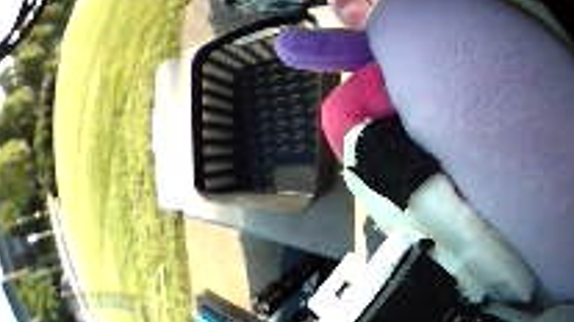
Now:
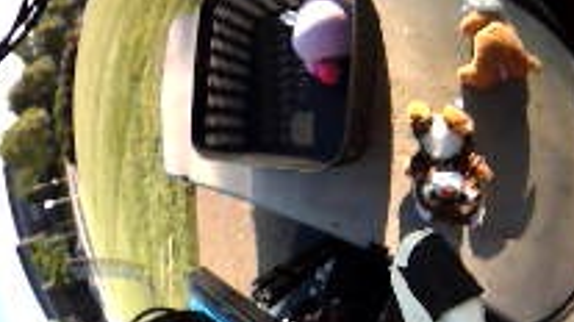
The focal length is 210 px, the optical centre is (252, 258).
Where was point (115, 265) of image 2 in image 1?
[104, 296]
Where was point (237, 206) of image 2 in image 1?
[225, 234]
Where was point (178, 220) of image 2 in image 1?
[168, 250]
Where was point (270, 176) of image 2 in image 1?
[257, 208]
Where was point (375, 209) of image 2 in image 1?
[345, 229]
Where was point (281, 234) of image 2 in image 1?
[267, 257]
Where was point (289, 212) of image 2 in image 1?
[274, 236]
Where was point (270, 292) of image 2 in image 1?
[268, 304]
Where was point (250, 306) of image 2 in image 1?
[253, 318]
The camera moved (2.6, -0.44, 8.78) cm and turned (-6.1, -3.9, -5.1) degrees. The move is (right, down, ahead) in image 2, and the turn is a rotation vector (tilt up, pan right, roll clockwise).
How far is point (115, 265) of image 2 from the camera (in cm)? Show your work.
Match in image 1: (104, 296)
Lens distortion: too large to triangulate
Depth: about 181.1 cm
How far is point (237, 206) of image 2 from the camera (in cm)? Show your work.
Match in image 1: (225, 234)
Lens distortion: small
Corrected for the turn = (225, 234) rotated by (6.1, 3.9, 5.1) degrees = (242, 210)
Shift in x = 242 - 237 = 5 px, too small to triangulate
Depth: about 134.5 cm
